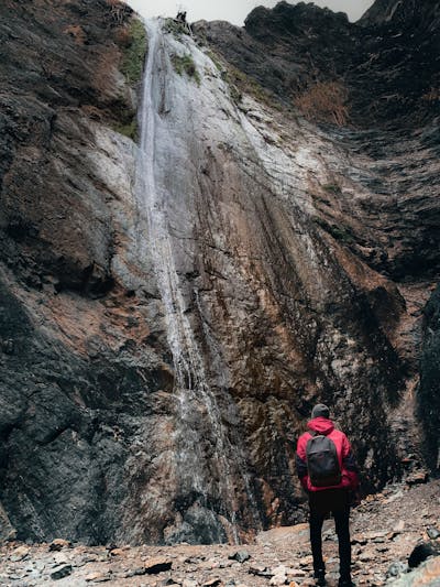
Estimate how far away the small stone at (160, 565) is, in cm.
538.7
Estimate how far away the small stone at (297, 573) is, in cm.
509.8
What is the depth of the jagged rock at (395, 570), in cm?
464.8
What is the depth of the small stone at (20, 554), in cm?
566.6
